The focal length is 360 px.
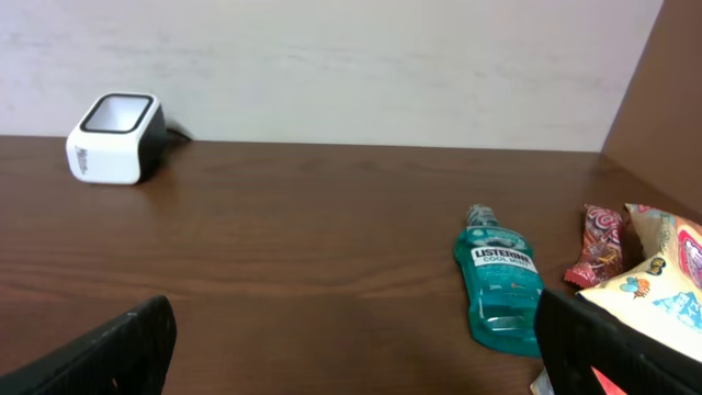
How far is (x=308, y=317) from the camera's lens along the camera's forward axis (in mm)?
301

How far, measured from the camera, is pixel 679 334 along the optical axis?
25.5 centimetres

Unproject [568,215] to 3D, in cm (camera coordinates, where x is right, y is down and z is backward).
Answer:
(29.5, 2.6, -47.1)

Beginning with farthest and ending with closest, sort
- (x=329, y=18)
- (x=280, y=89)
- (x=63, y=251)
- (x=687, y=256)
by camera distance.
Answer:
(x=280, y=89) > (x=329, y=18) > (x=63, y=251) > (x=687, y=256)

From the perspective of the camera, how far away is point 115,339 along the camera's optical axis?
0.238 ft

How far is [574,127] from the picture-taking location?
2.123 feet

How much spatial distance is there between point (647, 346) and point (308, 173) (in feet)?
1.566

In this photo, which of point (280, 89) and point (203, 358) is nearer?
point (203, 358)

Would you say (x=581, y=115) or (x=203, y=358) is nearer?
(x=203, y=358)

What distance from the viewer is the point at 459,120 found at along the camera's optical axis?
0.622 m

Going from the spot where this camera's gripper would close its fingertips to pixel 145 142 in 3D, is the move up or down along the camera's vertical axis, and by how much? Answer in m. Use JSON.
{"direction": "up", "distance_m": 0.106}

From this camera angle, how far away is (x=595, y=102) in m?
0.625

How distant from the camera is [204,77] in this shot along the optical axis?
55.3cm

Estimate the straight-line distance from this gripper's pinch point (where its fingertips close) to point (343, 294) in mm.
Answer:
238

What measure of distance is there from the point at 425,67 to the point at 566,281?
37.5 centimetres

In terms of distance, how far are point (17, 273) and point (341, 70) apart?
46.6 cm

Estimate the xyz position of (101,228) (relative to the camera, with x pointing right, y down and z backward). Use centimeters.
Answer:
(-26.7, 3.6, -38.3)

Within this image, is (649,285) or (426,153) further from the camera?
(426,153)

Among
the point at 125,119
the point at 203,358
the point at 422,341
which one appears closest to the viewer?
the point at 203,358

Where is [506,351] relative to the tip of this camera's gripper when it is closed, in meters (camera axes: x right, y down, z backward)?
(0.126, 0.089, -0.185)

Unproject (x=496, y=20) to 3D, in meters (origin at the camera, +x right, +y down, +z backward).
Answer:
(0.230, -0.271, -0.546)

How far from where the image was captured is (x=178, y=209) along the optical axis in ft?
1.394

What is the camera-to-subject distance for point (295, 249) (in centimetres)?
37.5

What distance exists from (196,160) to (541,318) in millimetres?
530

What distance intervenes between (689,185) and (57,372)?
712 millimetres

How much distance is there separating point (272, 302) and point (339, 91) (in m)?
0.380

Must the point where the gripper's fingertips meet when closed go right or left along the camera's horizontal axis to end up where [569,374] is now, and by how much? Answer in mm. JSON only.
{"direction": "right", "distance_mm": 52}
